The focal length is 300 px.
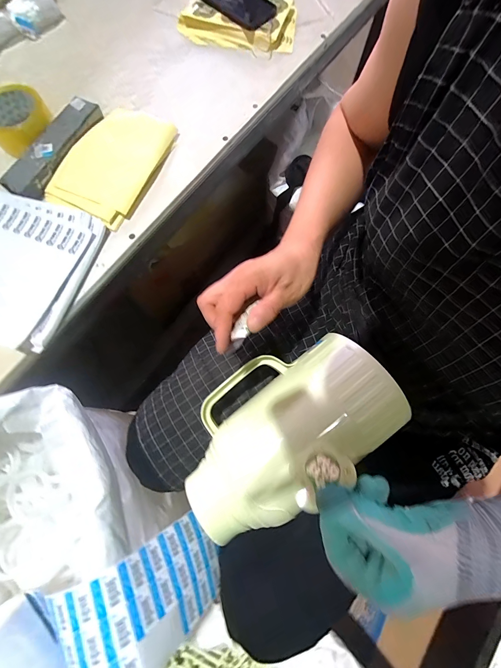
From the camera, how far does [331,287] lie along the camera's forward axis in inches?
15.97

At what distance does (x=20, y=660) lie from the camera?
1.034 ft

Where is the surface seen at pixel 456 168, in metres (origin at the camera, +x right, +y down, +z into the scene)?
(0.139, -0.112, 0.200)

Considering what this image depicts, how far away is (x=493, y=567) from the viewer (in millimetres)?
188

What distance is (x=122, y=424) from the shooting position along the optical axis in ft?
1.516

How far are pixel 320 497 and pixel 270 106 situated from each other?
639 mm

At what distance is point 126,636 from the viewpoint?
0.959 feet

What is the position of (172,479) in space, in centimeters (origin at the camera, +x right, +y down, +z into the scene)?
(-9.9, 18.5, 37.7)

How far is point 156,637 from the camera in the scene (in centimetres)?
30.8

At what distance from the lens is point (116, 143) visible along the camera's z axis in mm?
507

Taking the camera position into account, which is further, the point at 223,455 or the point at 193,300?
the point at 193,300

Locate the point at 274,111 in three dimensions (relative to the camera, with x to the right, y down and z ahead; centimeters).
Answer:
(4.8, -43.5, 58.1)

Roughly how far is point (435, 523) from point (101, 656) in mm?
330

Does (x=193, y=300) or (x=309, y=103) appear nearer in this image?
(x=309, y=103)

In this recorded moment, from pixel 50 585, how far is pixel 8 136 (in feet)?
2.246

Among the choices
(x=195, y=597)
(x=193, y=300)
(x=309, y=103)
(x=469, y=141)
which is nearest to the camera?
(x=469, y=141)

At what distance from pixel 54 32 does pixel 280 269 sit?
2.489 ft

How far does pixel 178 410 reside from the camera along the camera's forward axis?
15.15 inches

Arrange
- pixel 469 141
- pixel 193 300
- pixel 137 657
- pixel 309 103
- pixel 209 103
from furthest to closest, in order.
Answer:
pixel 193 300
pixel 309 103
pixel 209 103
pixel 137 657
pixel 469 141

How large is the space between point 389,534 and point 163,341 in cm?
80.3

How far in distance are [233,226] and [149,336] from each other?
409 mm

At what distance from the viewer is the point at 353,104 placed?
0.324 metres

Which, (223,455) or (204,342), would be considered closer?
(223,455)
